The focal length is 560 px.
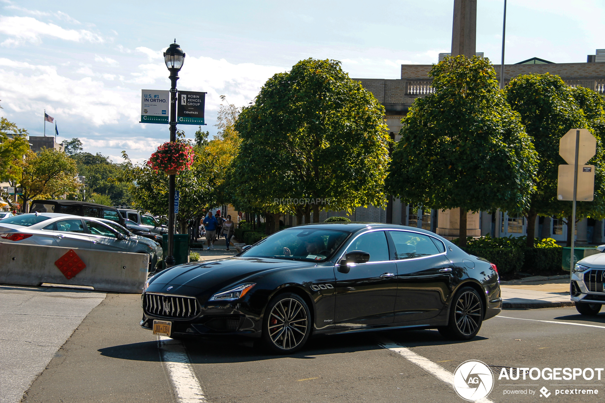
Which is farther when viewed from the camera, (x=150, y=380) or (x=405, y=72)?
(x=405, y=72)

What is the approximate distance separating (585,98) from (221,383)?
20825 mm

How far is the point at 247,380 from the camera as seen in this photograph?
5211 mm

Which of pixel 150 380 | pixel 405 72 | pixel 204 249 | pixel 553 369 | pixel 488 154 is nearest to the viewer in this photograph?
pixel 150 380

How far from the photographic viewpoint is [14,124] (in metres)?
43.8

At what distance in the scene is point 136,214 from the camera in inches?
1080

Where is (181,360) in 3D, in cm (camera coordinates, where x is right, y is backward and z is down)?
(-127, -590, 168)

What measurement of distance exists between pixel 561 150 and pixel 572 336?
668 centimetres

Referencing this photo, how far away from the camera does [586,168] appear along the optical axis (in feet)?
43.7

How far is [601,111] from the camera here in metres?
21.1

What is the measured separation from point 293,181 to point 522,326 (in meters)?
10.4

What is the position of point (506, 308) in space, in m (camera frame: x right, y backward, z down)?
(4.40, -12.09, 2.32)

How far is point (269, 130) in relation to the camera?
1844 centimetres

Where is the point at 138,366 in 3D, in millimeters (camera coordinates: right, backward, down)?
(-1655, -5637, 1665)

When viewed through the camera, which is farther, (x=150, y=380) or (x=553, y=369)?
(x=553, y=369)

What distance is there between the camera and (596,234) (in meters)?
35.5

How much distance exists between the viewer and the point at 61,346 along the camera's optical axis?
6.50m

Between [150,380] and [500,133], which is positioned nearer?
[150,380]

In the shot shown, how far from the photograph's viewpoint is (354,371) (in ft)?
18.7

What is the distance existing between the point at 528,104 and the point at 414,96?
11950mm

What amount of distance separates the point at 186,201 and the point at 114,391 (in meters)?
20.5

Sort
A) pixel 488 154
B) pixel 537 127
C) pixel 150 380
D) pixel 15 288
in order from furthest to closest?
pixel 537 127, pixel 488 154, pixel 15 288, pixel 150 380

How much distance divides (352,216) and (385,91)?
792 cm
